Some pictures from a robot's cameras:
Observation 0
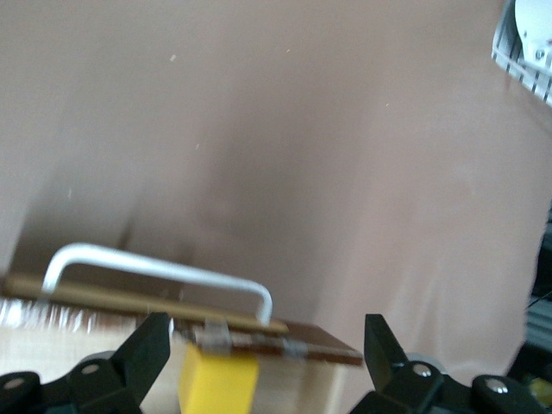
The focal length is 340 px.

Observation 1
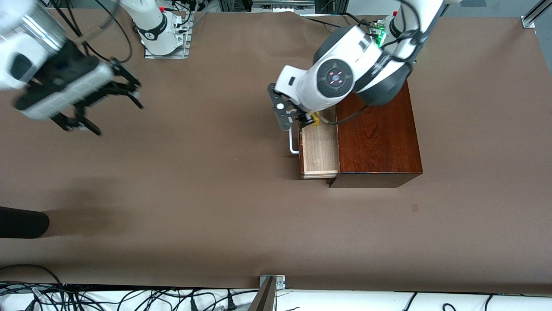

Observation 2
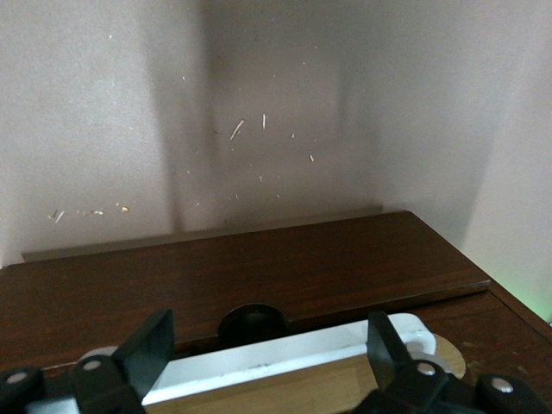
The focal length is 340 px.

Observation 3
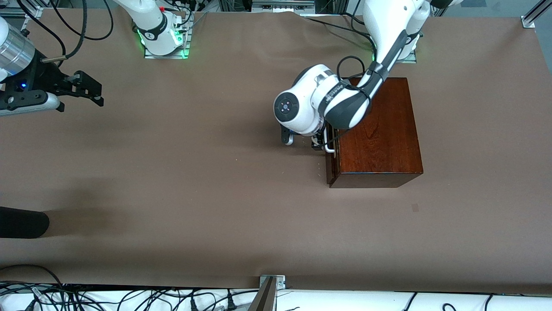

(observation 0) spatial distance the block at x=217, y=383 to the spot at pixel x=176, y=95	31 cm
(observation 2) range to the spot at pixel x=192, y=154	25 cm
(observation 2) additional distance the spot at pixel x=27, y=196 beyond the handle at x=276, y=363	9 cm
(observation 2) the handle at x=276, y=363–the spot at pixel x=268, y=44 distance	19 cm
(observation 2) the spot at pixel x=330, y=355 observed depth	14 cm
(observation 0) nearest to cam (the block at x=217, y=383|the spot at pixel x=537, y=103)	the block at x=217, y=383
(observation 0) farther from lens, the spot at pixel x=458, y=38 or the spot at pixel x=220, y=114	the spot at pixel x=458, y=38
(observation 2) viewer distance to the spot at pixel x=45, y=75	20 cm
